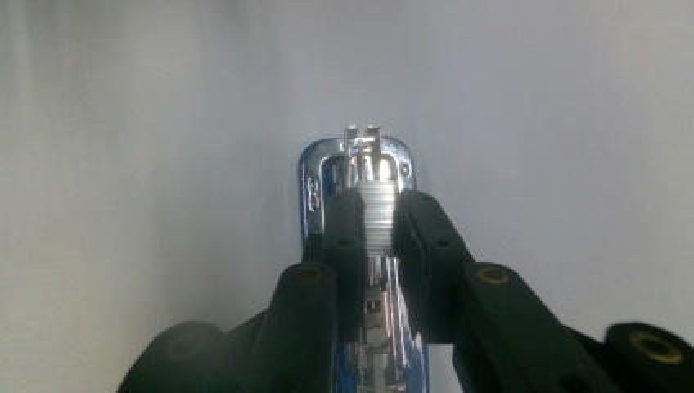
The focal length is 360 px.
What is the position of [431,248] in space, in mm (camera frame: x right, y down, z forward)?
(17, 11, 73)

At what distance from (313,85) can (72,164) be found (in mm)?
129

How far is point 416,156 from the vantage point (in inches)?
7.35

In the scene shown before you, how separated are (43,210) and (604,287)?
0.28 m

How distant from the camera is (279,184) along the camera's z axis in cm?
18.1

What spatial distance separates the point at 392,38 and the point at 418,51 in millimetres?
16

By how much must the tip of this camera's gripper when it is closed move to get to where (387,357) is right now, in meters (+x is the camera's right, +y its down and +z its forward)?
(0.007, 0.057, 0.027)

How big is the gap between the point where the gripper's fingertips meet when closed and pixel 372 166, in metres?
0.03

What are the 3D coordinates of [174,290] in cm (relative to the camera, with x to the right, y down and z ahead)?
(-8.2, 4.5, 17.0)

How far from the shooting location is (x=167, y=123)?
184 mm

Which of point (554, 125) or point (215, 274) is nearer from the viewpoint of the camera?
point (215, 274)

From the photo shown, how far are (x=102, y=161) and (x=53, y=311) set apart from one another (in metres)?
0.07

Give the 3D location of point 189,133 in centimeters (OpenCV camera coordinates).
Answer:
(-8.2, -3.2, 18.4)

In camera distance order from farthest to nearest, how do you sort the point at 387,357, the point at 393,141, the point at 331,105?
the point at 331,105, the point at 393,141, the point at 387,357

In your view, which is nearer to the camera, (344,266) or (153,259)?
(344,266)

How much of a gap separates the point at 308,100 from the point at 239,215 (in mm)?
70

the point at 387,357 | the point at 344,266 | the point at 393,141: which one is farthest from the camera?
the point at 393,141

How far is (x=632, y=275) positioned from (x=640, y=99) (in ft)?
0.32

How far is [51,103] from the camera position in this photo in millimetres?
183

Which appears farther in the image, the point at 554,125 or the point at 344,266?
the point at 554,125

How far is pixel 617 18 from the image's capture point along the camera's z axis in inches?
8.13

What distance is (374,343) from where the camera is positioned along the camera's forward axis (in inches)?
5.51

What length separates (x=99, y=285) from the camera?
0.553ft

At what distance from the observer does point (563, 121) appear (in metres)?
0.19

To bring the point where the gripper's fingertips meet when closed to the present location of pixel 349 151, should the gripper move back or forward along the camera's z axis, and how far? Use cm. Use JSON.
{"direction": "forward", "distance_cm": 3.2}

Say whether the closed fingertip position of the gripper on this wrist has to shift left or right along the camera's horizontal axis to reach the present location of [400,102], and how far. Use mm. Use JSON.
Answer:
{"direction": "right", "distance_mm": 20}

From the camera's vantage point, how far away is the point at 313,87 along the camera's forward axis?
191 mm
